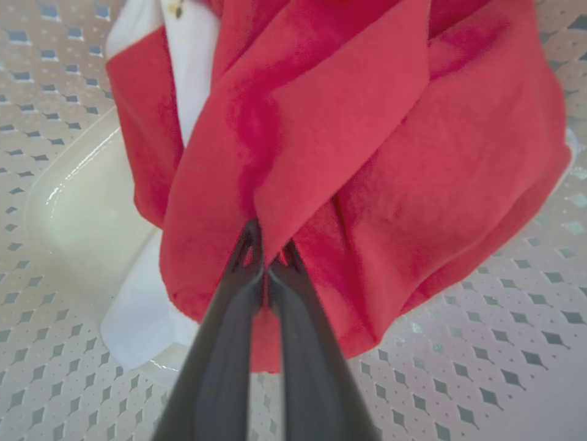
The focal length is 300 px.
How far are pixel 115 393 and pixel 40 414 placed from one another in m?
0.044

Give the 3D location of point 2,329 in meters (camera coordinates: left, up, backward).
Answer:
(0.143, -0.054, -0.126)

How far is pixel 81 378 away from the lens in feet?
0.503

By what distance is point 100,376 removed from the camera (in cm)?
16.4

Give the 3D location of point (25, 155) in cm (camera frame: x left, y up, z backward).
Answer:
(13.5, 3.3, -13.1)

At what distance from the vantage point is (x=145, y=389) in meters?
0.182

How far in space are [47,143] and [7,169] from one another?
2.3cm

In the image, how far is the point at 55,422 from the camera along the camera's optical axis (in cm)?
12.8

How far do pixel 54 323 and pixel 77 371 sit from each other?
0.031 metres

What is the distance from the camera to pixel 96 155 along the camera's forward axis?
16.2 centimetres

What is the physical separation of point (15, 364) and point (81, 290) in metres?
0.056

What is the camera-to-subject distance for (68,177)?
0.522ft

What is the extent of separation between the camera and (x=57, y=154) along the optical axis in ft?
0.486

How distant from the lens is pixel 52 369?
0.141 m

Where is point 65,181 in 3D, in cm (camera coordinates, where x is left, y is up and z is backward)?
(13.5, 2.3, -15.9)

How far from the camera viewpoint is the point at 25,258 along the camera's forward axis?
150 mm
